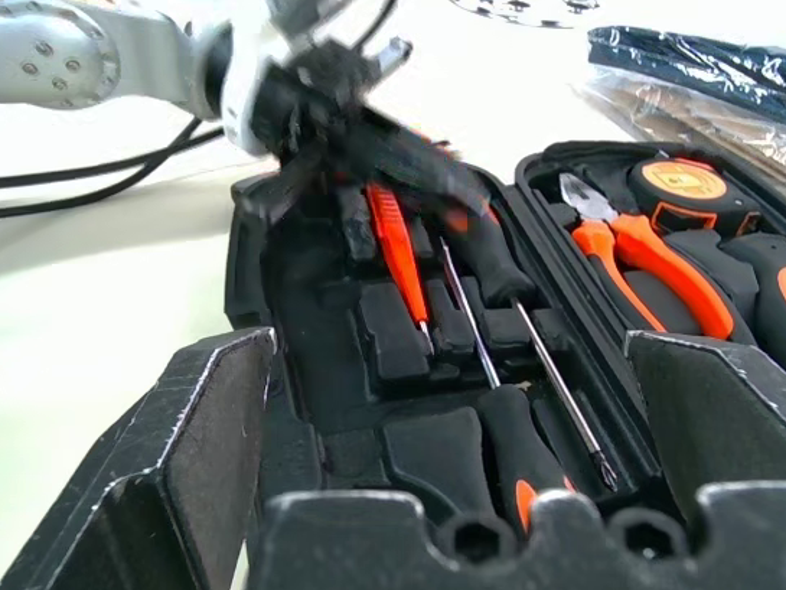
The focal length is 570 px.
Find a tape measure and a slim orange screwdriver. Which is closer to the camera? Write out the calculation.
Tape measure: pixel (681, 182), depth ≈ 31.2 cm
Slim orange screwdriver: pixel (395, 256), depth ≈ 25.9 cm
Compare the depths: 25.9 < 31.2
Closer to the camera: slim orange screwdriver
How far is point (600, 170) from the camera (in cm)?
32.8
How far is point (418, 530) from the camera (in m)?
0.049
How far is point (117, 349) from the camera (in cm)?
24.7
